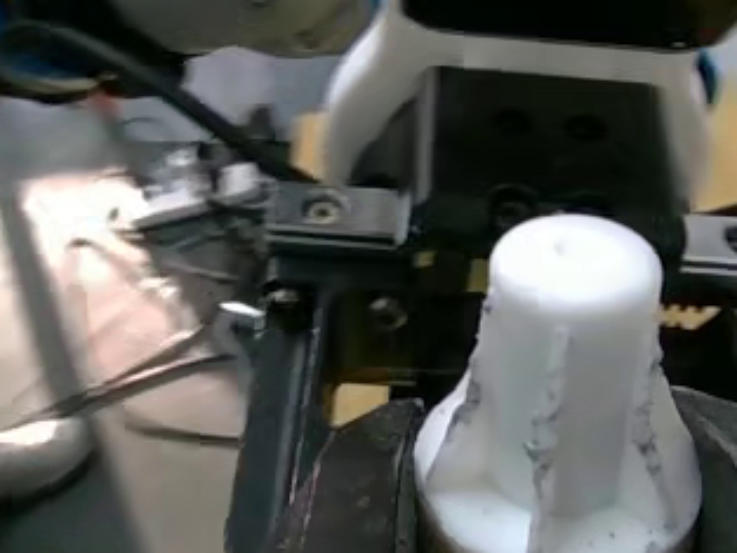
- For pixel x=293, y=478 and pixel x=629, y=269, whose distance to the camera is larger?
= pixel x=293, y=478
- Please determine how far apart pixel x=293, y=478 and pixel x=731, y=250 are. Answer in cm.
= 6.7
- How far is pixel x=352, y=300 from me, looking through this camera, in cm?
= 13.3
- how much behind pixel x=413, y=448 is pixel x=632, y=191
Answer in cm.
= 4.1
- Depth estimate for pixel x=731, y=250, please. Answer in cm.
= 12.5
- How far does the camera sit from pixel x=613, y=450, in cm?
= 7.0
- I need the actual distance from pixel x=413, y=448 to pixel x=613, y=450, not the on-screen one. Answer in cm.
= 1.9
